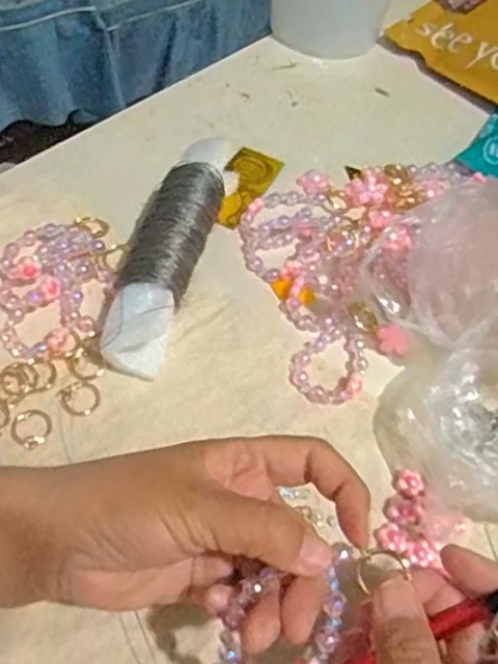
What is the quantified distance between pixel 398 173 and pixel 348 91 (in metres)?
0.122

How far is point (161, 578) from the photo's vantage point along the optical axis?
0.295 metres

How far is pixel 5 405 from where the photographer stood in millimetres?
391

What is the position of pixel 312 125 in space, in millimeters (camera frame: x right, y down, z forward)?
(53, -175, 566)

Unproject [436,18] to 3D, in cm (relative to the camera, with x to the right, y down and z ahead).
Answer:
(18.0, -30.3, 65.1)

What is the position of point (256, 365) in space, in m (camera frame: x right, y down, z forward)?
(0.005, 0.021, 0.422)

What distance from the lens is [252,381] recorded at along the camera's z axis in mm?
415

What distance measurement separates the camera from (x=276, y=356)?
0.427 m

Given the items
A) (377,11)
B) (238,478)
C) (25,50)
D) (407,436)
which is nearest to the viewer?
(238,478)

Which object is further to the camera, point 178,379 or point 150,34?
point 150,34

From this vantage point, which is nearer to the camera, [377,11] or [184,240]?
[184,240]

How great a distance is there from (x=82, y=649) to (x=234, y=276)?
244mm

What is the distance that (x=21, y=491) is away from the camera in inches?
10.80

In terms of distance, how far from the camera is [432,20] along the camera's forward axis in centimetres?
64.6

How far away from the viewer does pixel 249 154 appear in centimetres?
52.5

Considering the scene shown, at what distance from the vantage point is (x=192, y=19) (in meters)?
1.093

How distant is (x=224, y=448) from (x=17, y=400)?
0.509 feet

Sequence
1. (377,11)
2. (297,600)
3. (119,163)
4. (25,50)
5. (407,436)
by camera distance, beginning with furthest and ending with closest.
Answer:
(25,50)
(377,11)
(119,163)
(407,436)
(297,600)

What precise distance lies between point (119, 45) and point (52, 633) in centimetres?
92.7

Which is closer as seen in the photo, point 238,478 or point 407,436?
point 238,478

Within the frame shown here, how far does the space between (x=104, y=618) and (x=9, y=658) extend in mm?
46

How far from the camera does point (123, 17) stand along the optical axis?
1.001 meters

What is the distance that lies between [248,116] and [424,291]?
9.75 inches
